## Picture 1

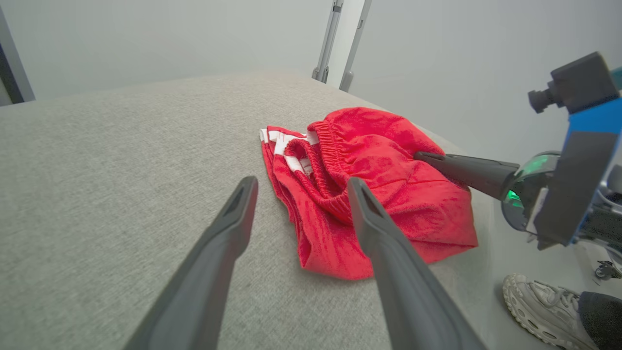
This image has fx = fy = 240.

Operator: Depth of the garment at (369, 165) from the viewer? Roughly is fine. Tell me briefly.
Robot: Depth: 0.20m.
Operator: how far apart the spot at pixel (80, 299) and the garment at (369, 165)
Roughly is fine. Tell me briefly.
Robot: Close to 0.19m.
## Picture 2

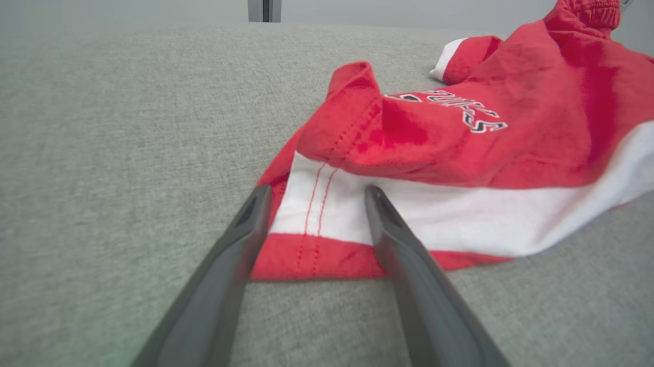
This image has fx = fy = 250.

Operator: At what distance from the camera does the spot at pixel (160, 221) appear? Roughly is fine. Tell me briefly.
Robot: Roughly 0.09m.
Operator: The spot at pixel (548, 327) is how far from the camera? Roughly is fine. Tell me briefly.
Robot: The camera is 0.09m from the spot at pixel (548, 327).
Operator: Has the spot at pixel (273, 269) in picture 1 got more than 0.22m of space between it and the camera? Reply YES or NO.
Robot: NO.
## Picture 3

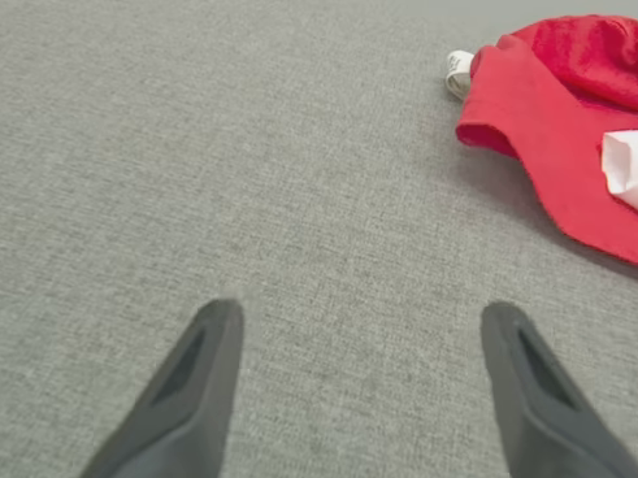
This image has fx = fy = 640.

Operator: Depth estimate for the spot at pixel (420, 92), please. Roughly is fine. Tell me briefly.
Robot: Estimated at 0.30m.
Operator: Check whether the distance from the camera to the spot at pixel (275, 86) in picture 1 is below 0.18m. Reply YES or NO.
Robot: NO.
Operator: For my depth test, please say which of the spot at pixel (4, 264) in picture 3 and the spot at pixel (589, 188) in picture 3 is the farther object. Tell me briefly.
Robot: the spot at pixel (589, 188) in picture 3
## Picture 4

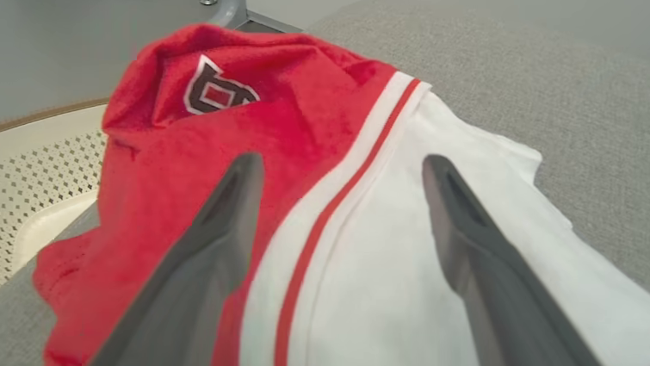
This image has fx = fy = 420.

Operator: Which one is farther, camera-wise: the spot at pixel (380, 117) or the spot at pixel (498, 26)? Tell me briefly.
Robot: The spot at pixel (498, 26), it's more distant.
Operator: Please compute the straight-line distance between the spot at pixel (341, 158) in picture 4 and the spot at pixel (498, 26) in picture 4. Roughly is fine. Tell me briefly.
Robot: Estimated: 0.24m.
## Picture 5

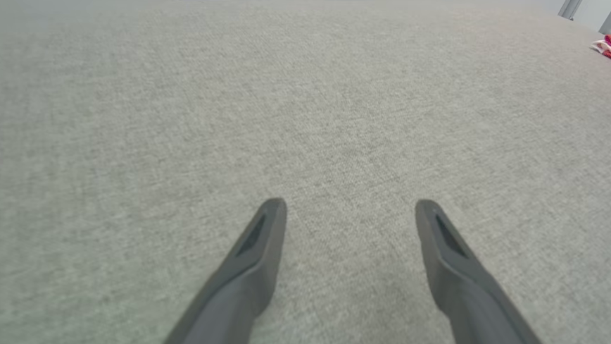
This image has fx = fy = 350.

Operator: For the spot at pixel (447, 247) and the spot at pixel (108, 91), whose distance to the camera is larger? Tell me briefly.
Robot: The farther one is the spot at pixel (108, 91).
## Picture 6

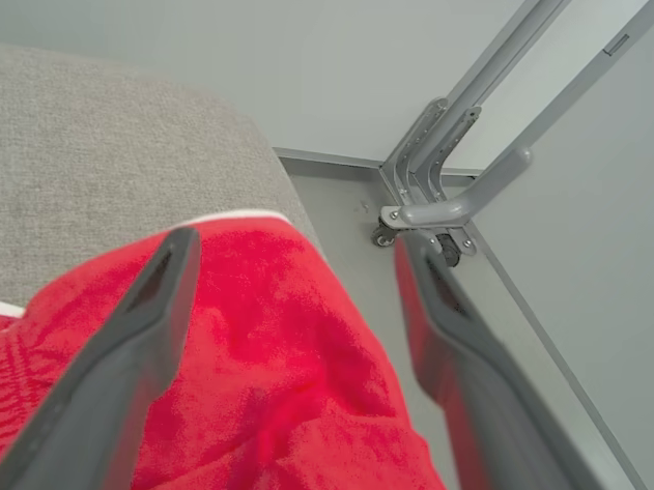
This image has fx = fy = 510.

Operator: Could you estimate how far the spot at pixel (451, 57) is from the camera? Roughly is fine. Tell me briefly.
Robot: Approximately 0.75m.
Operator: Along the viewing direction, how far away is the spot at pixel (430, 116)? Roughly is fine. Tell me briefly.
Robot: Looks like 0.82m.
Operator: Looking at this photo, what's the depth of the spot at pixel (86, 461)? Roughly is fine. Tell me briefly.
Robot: Roughly 0.06m from the viewpoint.
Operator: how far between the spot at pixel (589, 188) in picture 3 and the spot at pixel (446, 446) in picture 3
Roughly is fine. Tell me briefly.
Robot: Best guess: 0.13m.
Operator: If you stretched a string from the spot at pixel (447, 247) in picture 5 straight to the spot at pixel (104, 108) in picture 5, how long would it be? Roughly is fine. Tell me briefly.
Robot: That's roughly 0.15m.
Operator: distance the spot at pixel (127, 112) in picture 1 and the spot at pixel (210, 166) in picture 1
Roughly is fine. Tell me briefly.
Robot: Approximately 0.13m.
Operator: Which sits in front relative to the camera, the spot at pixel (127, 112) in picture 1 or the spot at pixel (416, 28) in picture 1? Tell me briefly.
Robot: Closer: the spot at pixel (127, 112) in picture 1
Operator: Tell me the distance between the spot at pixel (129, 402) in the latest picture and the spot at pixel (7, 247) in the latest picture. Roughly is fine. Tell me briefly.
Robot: Somewhere around 0.16m.
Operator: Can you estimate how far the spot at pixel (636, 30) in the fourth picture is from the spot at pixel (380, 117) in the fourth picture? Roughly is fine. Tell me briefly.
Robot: Roughly 0.53m.
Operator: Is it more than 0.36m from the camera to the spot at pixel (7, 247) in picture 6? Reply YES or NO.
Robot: NO.
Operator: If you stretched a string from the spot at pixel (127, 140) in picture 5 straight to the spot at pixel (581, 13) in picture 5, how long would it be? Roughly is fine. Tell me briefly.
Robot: Estimated: 1.21m.
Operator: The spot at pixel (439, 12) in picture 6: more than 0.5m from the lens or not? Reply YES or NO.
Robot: YES.
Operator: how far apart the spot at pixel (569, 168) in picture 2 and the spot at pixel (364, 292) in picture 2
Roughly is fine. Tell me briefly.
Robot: Roughly 0.13m.
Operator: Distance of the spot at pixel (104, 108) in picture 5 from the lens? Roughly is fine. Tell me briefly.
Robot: Estimated at 0.16m.
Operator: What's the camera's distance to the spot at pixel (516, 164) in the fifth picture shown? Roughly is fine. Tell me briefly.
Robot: The camera is 0.15m from the spot at pixel (516, 164) in the fifth picture shown.
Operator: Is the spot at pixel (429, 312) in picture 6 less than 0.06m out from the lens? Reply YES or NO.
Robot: NO.
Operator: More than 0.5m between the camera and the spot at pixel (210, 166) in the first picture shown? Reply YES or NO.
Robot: NO.
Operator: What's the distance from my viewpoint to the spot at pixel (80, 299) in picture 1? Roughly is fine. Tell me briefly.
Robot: 0.11m.
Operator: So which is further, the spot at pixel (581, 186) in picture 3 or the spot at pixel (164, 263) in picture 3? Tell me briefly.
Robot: Looks like the spot at pixel (581, 186) in picture 3.
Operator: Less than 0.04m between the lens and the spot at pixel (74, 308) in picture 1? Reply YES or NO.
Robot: NO.
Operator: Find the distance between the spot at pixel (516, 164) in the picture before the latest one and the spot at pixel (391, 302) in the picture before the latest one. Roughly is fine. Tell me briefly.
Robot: Around 0.10m.
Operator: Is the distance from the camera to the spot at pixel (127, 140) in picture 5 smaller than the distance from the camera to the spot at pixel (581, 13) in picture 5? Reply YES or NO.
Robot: YES.
